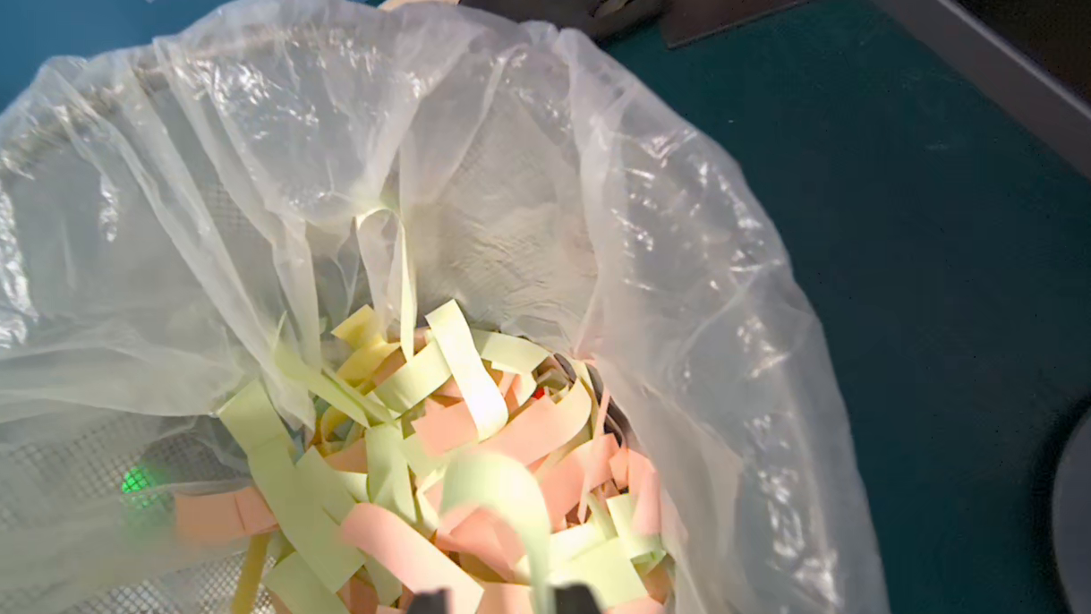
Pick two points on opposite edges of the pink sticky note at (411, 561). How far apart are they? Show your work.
Physical size ≈ 7.1 cm
Edge pixels: (350, 511), (474, 613)
Size in the image = √((474 - 350)² + (613 - 511)²) = 161 px
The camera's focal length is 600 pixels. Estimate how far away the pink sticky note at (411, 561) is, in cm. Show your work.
Distance from the camera = focal length · physical size / size in the image = 600 · 7.1 / 161 = 26.5 cm
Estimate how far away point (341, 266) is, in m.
0.235
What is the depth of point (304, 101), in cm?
16.3
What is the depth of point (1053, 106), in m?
0.186
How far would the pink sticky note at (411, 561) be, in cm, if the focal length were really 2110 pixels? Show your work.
Distance from the camera = focal length · physical size / size in the image = 2110 · 7.1 / 161 = 93.0 cm
